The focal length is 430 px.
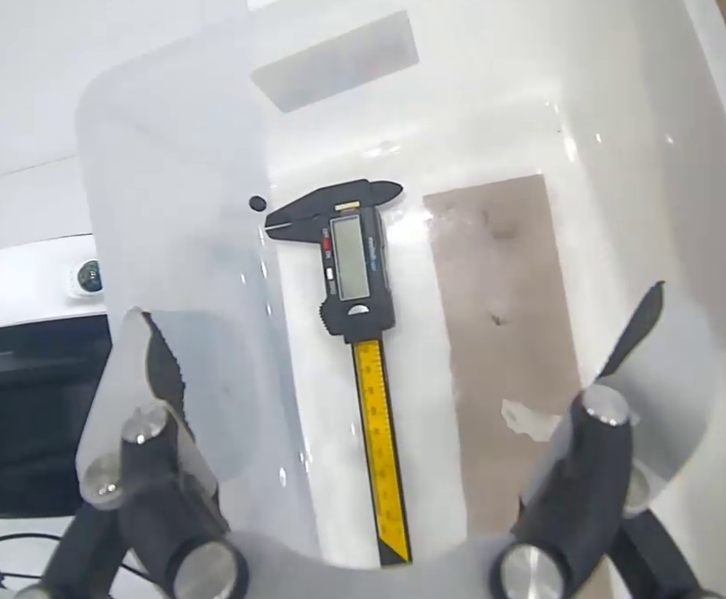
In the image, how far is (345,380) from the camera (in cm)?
21.9

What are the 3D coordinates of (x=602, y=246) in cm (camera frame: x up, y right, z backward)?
(2.5, 11.4, -19.7)

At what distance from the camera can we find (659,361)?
79 mm

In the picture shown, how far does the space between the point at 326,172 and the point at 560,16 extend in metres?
0.125

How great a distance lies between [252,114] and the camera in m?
0.178

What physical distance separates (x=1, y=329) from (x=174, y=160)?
29.95 inches

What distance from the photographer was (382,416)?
0.207 metres

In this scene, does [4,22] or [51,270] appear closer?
[51,270]

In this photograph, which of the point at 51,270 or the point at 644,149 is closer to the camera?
the point at 644,149

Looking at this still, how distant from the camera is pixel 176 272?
17.6 cm

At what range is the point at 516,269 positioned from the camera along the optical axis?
204 mm

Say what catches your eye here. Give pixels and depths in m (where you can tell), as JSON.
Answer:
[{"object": "clear plastic bin", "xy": [182, 76]}, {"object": "black digital caliper", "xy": [353, 264], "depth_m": 0.205}]

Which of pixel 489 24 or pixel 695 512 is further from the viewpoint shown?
pixel 695 512

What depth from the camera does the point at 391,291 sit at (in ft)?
0.707

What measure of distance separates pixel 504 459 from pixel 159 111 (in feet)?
0.688

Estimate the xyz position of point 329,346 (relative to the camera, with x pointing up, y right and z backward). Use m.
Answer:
(-0.024, -0.016, -0.221)

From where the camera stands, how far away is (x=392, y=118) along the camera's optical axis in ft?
0.685

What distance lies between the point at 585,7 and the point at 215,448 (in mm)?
222
